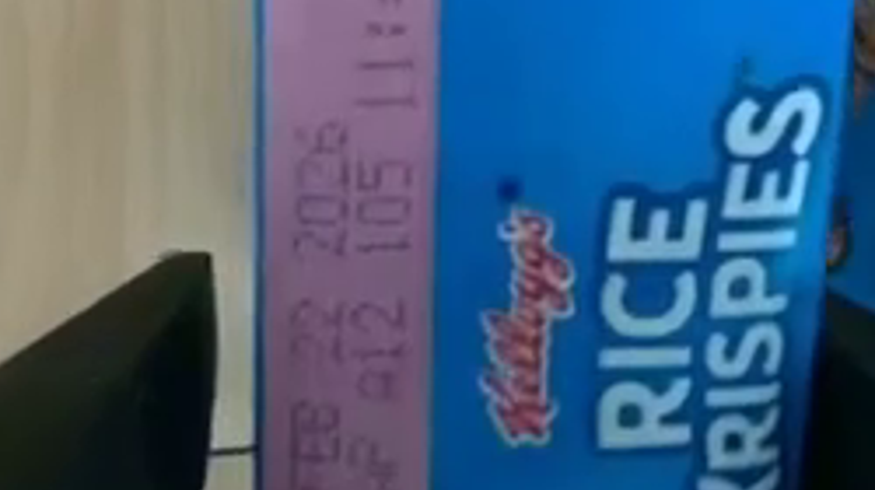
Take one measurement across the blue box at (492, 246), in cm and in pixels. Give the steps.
Actual span ≈ 3.9 cm
Endpoints: (260, 246), (820, 246)
Apparent span = 820 - 260 = 560 px
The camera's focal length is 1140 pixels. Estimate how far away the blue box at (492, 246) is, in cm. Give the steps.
Distance = focal length * actual span / apparent span = 1140 * 3.9 / 560 = 7.9 cm
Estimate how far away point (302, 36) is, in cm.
7.5
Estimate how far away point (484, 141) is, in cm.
7.6
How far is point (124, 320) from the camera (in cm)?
8.8
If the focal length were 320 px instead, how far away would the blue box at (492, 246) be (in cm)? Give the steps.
Distance = focal length * actual span / apparent span = 320 * 3.9 / 560 = 2.2 cm
